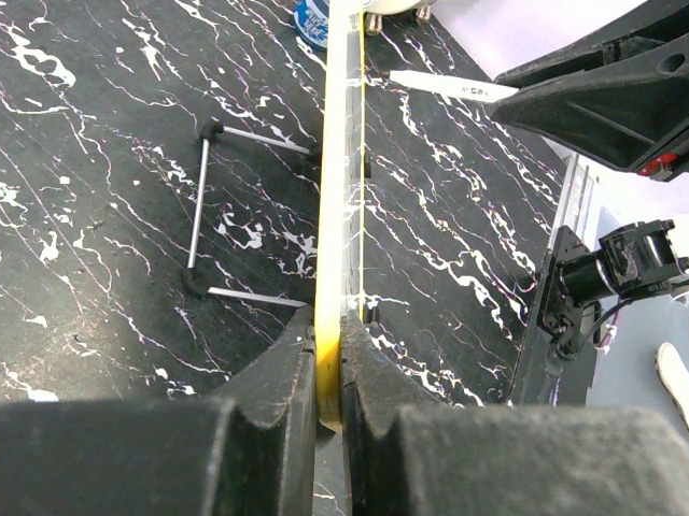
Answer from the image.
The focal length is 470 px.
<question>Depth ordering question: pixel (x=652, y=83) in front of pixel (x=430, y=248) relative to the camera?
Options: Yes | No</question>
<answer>Yes</answer>
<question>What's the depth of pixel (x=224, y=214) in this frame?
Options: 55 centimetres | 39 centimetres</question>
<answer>39 centimetres</answer>
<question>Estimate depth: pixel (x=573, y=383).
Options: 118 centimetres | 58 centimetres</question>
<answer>58 centimetres</answer>
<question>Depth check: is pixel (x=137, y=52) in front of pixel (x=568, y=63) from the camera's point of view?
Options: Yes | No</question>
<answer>No</answer>
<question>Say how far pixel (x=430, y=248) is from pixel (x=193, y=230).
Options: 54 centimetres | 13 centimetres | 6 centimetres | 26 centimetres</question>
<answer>26 centimetres</answer>
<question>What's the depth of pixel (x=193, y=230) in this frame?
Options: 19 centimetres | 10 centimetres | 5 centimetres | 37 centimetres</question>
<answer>37 centimetres</answer>
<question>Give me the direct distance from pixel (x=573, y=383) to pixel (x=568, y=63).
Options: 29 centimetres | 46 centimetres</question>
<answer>46 centimetres</answer>
